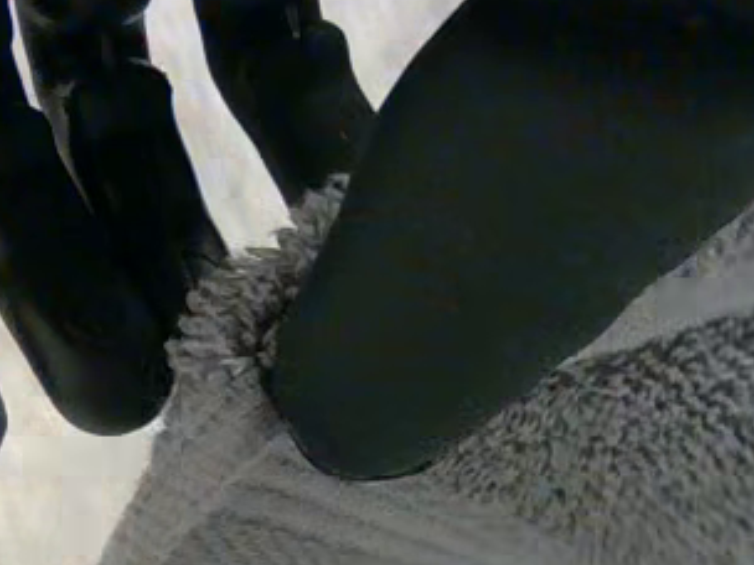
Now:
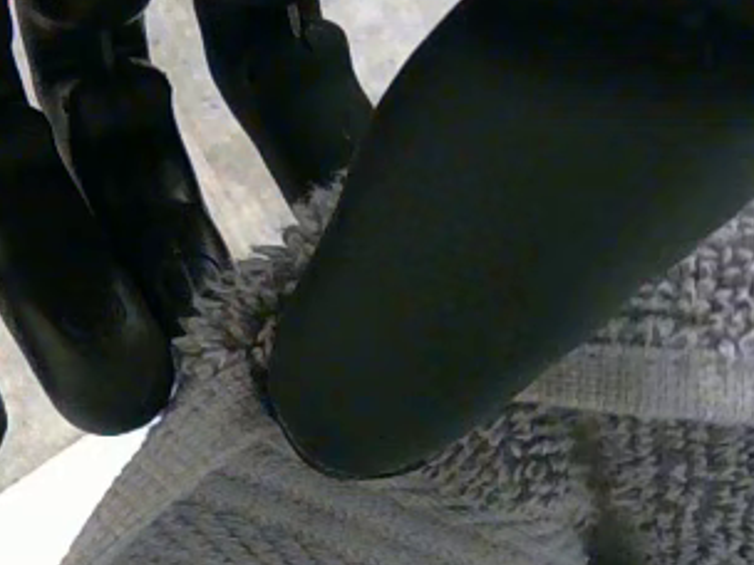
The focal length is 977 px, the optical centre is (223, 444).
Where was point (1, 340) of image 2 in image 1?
[14, 542]
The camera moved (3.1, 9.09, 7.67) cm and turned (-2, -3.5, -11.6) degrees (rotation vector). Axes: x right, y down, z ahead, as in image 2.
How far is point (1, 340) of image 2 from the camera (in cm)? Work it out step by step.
Same point in image 1: (14, 542)
Lens distortion: small
Without the rotation = (14, 542) rotated by (2, 3.5, 11.6) degrees = (64, 470)
Disparity in y = 470 - 340 = 130 px
Pixels from centre = 470 - 444 = 26 px
Depth = (focal length * move down - pixels from centre * move ahead) / disparity = (977 * 9.09 - 26 * 7.67) / 130 = (8880.93 - 199.42) / 130 = 8681.51 / 130 = 66.8 cm
